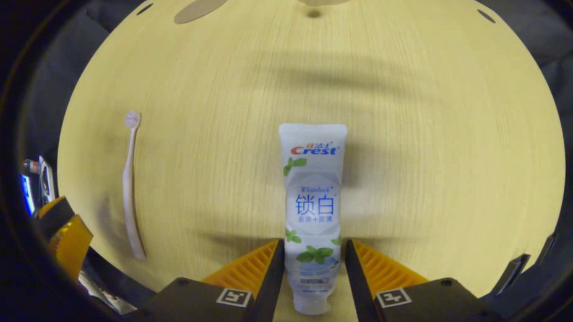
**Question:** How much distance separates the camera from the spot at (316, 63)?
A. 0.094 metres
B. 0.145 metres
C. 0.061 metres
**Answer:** B

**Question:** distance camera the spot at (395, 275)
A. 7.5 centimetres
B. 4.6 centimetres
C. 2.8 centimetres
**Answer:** A

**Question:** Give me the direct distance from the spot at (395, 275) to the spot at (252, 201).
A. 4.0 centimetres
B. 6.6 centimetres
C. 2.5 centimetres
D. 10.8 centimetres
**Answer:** D

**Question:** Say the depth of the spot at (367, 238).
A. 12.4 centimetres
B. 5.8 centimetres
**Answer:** A

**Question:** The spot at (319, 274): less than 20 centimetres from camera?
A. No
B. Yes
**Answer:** B

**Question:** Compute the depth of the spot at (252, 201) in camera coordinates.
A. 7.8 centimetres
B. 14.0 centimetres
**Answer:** B

